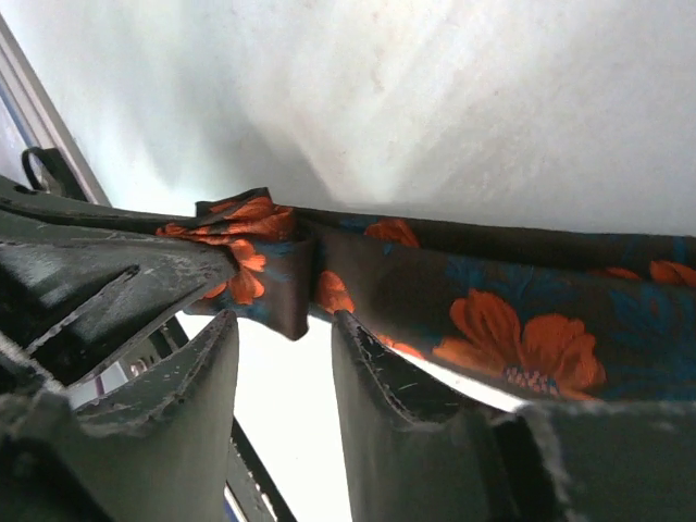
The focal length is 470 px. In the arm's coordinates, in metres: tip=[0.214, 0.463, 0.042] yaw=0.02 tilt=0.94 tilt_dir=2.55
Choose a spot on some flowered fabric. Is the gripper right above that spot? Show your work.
Flowered fabric: pixel (587, 315)
Going straight down, the gripper lands at: (335, 294)
Offset right in the image ≈ 0.075 m
Offset up in the image ≈ 0.023 m (measured in the arm's xy plane; from this camera angle, the point appears below the landing spot)
Image right, in the arm's axes = (cos(yaw), sin(yaw)) = (cos(0.02), sin(0.02)) = (1.000, 0.020)
Image up, in the arm's axes = (-sin(yaw), cos(yaw)) = (-0.020, 1.000)
Move = offset right × image right + offset up × image up = 0.075 × (1.000, 0.020) + 0.023 × (-0.020, 1.000) = (0.075, 0.025) m
New position = tip + move = (0.214, 0.463) + (0.075, 0.025) = (0.289, 0.488) m
Length of the move = √(0.075² + 0.025²) = 0.079 m
Lined up (within 0.02 m)? 0.079 ≥ 0.02, so no
